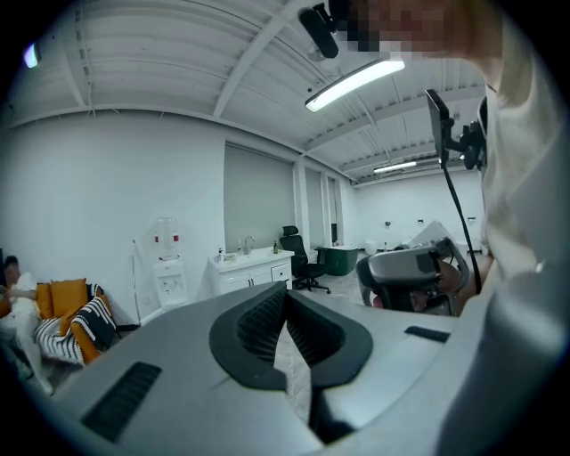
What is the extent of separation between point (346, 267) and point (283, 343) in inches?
79.88

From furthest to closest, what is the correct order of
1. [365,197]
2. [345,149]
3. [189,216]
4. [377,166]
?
1. [365,197]
2. [377,166]
3. [345,149]
4. [189,216]

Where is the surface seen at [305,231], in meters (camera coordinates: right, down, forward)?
(0.446, 0.152, 2.845)

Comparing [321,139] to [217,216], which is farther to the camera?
[321,139]

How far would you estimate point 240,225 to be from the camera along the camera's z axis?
201.8 cm

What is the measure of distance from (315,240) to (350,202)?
7.511 feet

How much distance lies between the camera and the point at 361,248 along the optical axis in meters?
4.612

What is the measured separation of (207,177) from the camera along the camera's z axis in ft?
5.238

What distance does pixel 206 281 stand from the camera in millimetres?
1510

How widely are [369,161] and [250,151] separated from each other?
315.0cm

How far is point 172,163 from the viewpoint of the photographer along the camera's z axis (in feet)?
4.259

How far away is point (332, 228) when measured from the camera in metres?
3.778

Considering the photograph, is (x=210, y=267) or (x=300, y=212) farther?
(x=300, y=212)

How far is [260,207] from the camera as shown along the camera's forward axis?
2305mm

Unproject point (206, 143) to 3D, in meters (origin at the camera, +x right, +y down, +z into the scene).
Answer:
(-1.113, -1.134, 1.573)

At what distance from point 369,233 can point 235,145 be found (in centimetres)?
488.5

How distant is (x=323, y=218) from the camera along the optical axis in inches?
139.19
